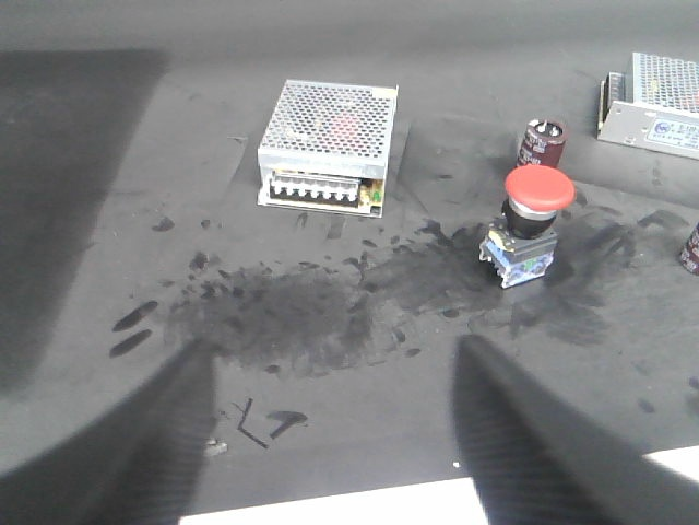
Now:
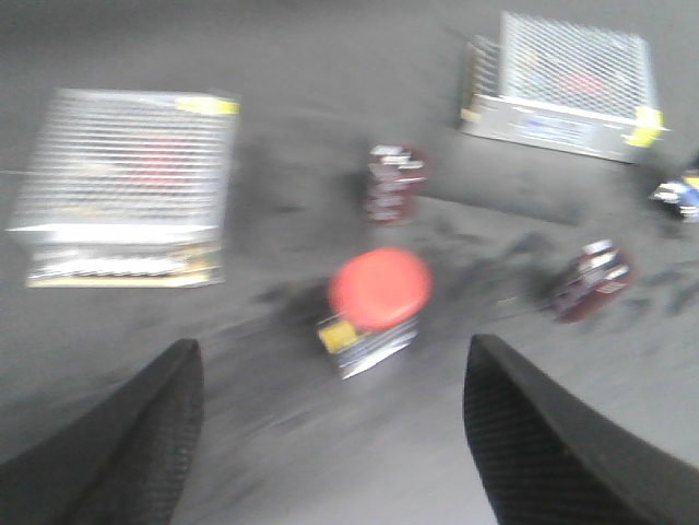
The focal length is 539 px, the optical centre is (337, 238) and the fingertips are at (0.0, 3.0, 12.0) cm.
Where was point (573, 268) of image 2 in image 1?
out of view
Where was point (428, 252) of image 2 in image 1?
[567, 214]
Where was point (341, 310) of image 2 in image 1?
[511, 197]
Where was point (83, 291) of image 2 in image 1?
[296, 211]
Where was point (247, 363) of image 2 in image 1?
[414, 269]
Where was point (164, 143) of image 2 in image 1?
[349, 113]
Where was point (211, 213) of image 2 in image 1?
[382, 155]
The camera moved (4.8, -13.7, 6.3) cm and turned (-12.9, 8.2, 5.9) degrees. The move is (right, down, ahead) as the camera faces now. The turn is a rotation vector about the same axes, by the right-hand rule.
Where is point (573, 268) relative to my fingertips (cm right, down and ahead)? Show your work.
Match in image 1: out of view, so can't triangulate
Estimated depth ≈ 31.2 cm
Right of the camera = (x - centre x) * depth / focal length = (573 - 337) * 31.2 / 539 = 13.7 cm
Down from the camera = (y - centre y) * depth / focal length = (268 - 238) * 31.2 / 539 = 1.7 cm
From the fingertips = (right, down, depth) - fingertips = (13.7, 1.7, 31.2) - (0.0, 3.0, 12.0) = (13.7, -1.3, 19.2) cm
Would closing now pinch that exact spot? no
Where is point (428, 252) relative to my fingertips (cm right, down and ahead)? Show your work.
Match in image 1: (567, 214)
Lens distortion: small
Corrected for the turn = (567, 214) rotated by (12.9, -8.2, -5.9) degrees = (478, 74)
Disparity in y = 74 - 252 = -178 px
Pixels from centre = 74 - 238 = -164 px
Depth = (focal length * move down - pixels from centre * move ahead) / disparity = (539 * (-13.7) - (-164) * 6.3) / (-178) = (-7384.3 - (-1033.2)) / (-178) = -6351.1 / (-178) = 35.7 cm
Right of the camera = (x - centre x) * depth / focal length = (428 - 337) * 35.7 / 539 = 6.0 cm
Down from the camera = (y - centre y) * depth / focal length = (252 - 238) * 35.7 / 539 = 0.9 cm
From the fingertips = (right, down, depth) - fingertips = (6.0, 0.9, 35.7) - (0.0, 3.0, 12.0) = (6.0, -2.1, 23.7) cm
Would closing now pinch that exact spot? no
